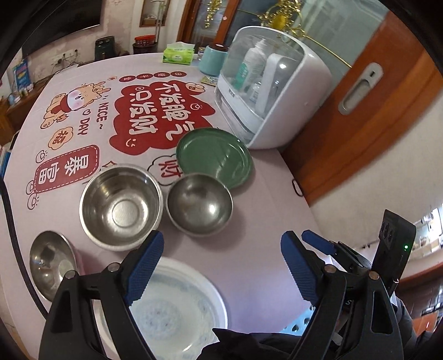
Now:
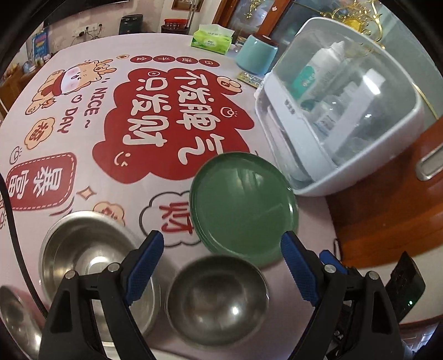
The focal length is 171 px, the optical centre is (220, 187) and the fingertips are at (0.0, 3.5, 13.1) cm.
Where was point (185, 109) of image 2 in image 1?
[166, 109]
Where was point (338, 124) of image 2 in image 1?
[260, 94]
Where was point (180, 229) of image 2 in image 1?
[173, 174]
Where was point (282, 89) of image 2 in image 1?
[226, 83]
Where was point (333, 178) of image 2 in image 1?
[264, 128]
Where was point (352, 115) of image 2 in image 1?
[266, 86]
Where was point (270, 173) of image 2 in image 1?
[226, 136]
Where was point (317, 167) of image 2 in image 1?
[253, 124]
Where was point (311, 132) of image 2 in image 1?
[245, 104]
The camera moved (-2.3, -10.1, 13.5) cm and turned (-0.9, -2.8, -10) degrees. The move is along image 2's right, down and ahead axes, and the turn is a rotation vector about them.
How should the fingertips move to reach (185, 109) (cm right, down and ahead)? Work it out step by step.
Match in image 1: (166, 109)
Lens distortion: too large to triangulate
Estimated depth ≈ 30.1 cm
Right of the camera ≈ -6.6 cm
Down from the camera ≈ -15.1 cm
Offset = (right, down, depth) - fingertips = (-6.6, -15.1, 30.1) - (0.0, 3.5, 13.1) = (-6.6, -18.6, 17.0) cm
Between the fingers? no
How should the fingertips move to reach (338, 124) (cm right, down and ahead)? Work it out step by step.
Match in image 1: (260, 94)
Lens distortion: too large to triangulate
Estimated depth ≈ 17.3 cm
Right of the camera ≈ 15.5 cm
Down from the camera ≈ -8.3 cm
Offset = (right, down, depth) - fingertips = (15.5, -8.3, 17.3) - (0.0, 3.5, 13.1) = (15.5, -11.8, 4.2) cm
Between the fingers? no
